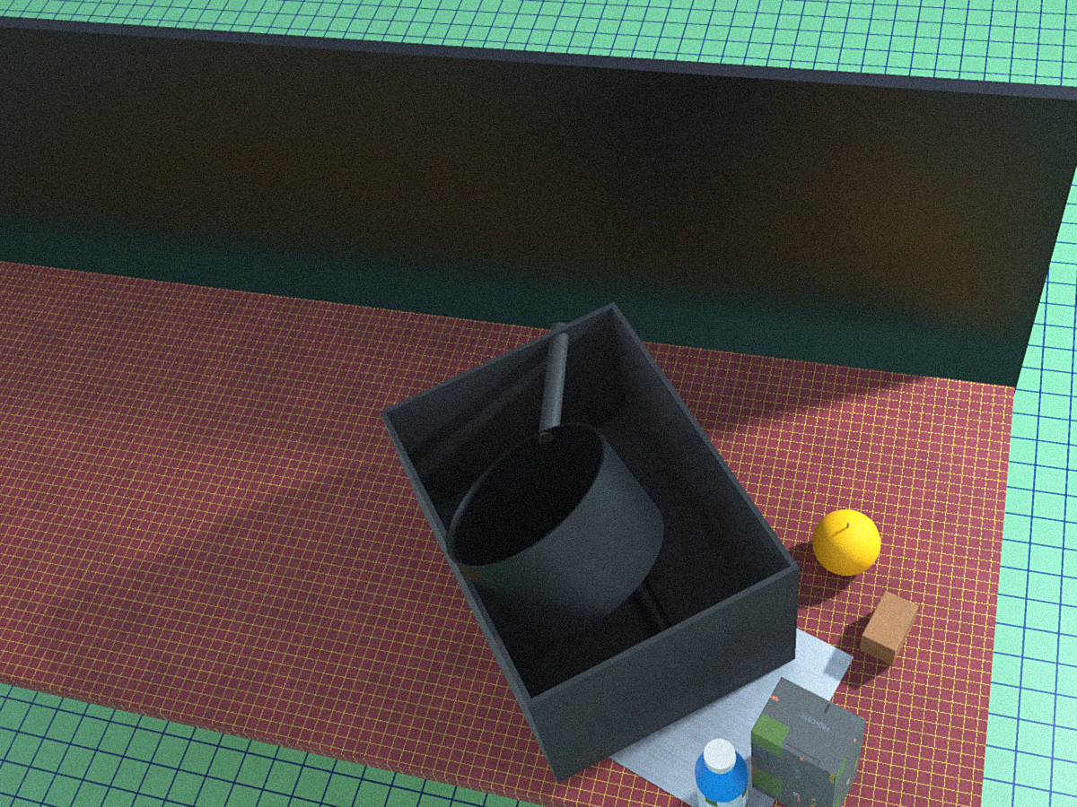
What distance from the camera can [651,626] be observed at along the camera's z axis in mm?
1478

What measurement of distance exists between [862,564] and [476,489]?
1.467 ft

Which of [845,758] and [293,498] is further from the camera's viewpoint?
[293,498]

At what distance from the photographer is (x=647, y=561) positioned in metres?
1.295

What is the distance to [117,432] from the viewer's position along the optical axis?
5.853 ft

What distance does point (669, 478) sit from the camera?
1611 mm

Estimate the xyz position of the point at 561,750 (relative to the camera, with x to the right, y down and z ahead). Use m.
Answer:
(0.024, 0.364, 1.350)

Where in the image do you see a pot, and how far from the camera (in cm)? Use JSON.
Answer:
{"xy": [536, 503], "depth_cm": 143.8}

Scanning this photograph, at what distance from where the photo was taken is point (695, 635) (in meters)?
1.285

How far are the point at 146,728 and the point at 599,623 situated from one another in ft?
3.878

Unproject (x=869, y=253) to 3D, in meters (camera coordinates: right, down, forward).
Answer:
(0.402, -0.183, 1.571)

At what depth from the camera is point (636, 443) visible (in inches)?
64.86

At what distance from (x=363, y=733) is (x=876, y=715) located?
1.886ft

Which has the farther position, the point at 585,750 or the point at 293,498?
the point at 293,498

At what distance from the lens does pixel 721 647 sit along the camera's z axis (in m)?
1.337

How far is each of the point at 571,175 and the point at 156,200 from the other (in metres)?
0.653

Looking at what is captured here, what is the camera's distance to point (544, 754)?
141.3 centimetres
